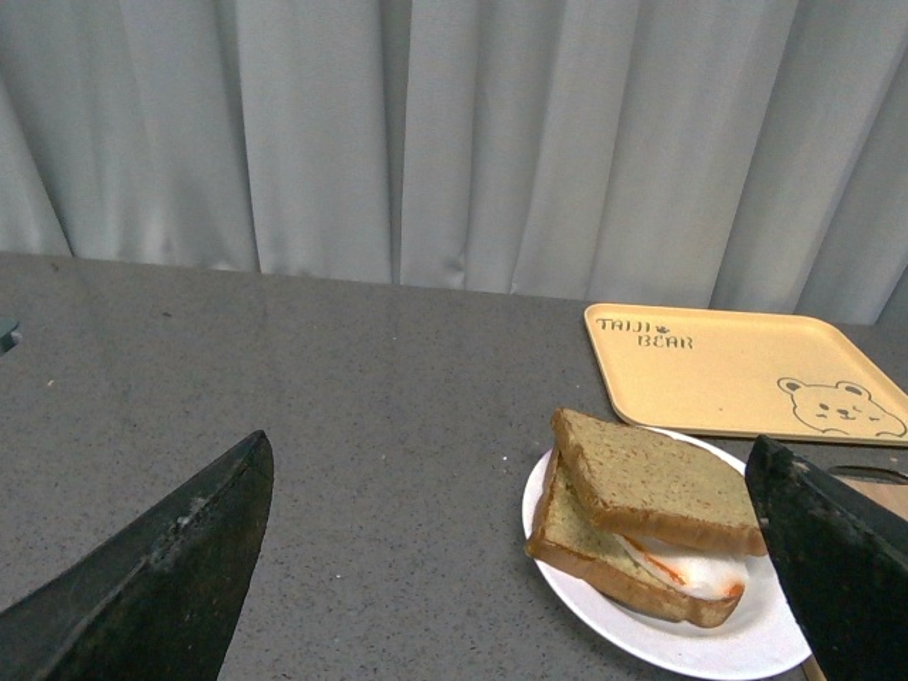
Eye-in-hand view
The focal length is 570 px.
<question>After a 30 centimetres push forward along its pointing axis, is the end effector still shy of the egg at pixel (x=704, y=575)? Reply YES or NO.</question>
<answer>NO</answer>
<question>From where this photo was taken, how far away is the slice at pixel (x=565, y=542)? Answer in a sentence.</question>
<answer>The slice at pixel (x=565, y=542) has a depth from the camera of 35.3 centimetres.</answer>
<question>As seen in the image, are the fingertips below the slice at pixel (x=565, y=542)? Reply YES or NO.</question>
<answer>NO.</answer>
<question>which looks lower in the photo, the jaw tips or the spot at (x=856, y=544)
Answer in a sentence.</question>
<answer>In the photo, the spot at (x=856, y=544) appears lower than the jaw tips.</answer>
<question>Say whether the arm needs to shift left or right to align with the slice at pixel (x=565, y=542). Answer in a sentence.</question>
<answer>To line up with the slice at pixel (x=565, y=542), the gripper must shift right.</answer>
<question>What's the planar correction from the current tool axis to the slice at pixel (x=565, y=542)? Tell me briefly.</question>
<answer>Go 6.0 centimetres to the right and 21.5 centimetres down.</answer>
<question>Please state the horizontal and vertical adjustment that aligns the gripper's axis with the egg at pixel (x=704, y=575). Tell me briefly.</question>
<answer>Move 14.6 centimetres to the right and 23.0 centimetres down.</answer>
